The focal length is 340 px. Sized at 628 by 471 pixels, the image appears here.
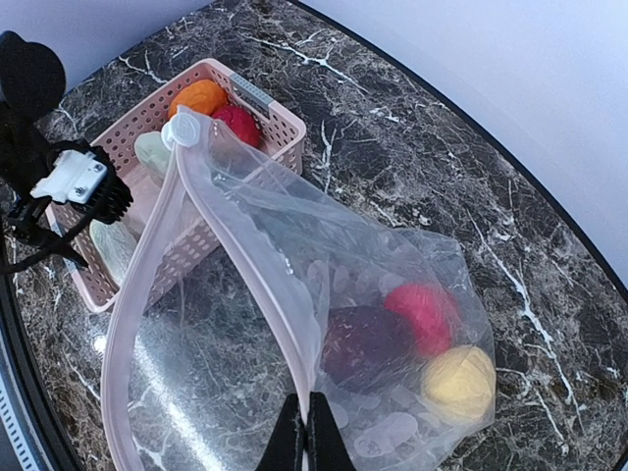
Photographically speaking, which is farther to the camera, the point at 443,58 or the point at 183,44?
the point at 183,44

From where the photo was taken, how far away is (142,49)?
1.845ft

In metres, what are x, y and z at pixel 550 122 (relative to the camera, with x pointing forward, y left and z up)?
(0.338, -0.318, 0.148)

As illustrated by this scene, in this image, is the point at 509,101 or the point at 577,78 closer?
the point at 577,78

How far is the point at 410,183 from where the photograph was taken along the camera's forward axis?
0.403 m

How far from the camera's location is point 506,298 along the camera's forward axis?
340mm

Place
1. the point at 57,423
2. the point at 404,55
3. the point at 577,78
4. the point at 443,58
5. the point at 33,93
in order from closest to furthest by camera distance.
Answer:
the point at 33,93, the point at 577,78, the point at 57,423, the point at 443,58, the point at 404,55

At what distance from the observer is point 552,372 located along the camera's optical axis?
0.989 feet

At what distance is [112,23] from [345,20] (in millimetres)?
477

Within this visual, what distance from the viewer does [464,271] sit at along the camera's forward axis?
0.356m

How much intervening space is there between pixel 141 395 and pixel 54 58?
347 mm

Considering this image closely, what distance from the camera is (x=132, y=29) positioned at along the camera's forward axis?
56.2 cm

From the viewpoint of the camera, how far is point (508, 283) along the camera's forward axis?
1.138 ft

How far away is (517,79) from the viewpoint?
1.131ft

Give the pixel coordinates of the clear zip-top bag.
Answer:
(244, 392)

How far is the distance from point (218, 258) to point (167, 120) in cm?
21.0

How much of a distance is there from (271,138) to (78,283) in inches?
10.80

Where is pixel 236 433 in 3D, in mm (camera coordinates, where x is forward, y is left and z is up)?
(309, 72, -208)
